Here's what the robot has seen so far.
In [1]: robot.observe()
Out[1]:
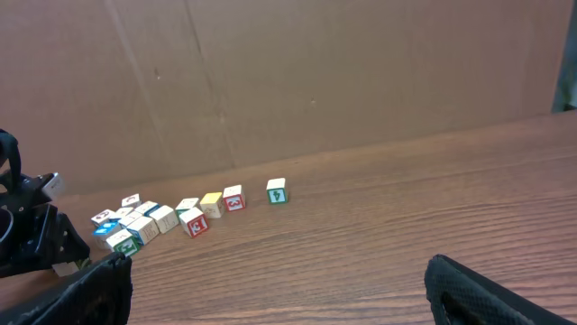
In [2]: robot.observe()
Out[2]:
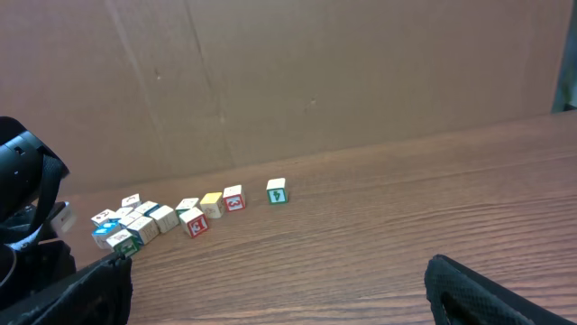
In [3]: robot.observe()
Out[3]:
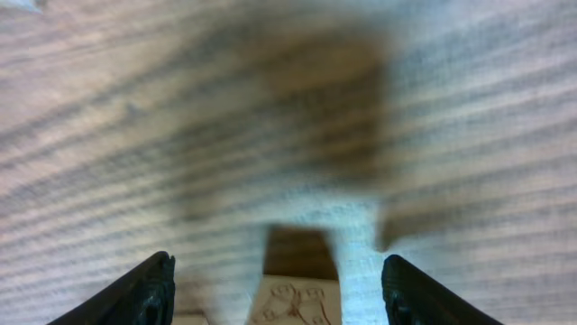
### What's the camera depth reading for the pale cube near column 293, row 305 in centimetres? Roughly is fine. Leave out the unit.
10

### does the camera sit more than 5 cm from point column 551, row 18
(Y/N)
Y

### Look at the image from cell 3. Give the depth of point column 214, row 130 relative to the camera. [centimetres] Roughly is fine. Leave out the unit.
10

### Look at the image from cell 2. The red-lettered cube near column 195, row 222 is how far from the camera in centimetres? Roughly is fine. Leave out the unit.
44

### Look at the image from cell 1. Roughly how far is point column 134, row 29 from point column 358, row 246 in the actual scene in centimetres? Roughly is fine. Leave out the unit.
54

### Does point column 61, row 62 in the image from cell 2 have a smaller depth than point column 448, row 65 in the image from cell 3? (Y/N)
N

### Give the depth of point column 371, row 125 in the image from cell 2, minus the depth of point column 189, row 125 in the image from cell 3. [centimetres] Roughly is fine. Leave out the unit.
51

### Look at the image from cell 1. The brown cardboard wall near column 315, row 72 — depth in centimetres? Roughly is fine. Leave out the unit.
56

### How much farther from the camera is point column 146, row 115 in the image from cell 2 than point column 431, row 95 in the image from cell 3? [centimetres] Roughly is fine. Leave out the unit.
52

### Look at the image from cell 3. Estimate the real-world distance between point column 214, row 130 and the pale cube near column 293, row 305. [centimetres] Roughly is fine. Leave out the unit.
6

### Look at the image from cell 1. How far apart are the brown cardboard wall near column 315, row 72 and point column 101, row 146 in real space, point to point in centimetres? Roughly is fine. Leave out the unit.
50

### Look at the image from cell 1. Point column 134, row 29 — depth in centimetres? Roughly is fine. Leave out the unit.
54

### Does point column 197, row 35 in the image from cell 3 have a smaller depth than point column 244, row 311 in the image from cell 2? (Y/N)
Y

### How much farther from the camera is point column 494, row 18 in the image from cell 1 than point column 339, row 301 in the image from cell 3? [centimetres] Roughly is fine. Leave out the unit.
41

